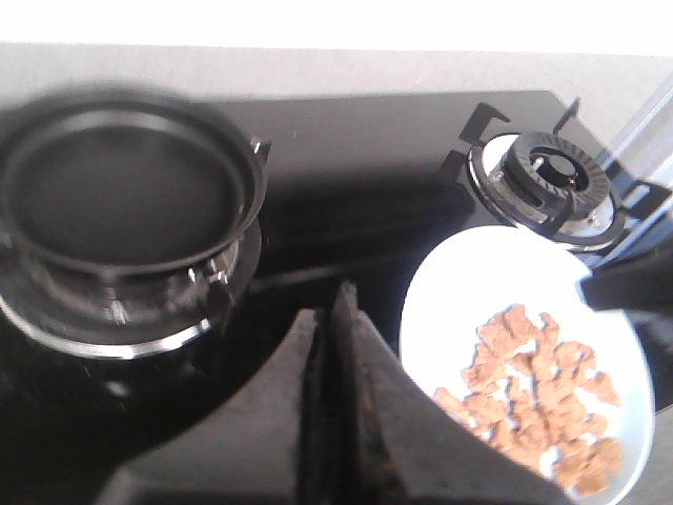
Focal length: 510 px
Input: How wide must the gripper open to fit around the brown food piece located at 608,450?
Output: 1.7 centimetres
